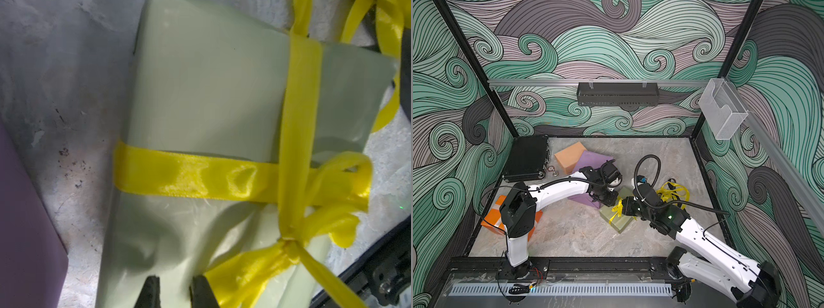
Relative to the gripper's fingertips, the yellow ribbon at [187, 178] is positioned 0.6 centimeters to the right, 3.5 centimeters up and 2.5 centimeters forward.
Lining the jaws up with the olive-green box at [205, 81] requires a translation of 1.3 centimeters to the right and 7.5 centimeters up.
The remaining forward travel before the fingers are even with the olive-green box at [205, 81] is 3.5 centimeters.
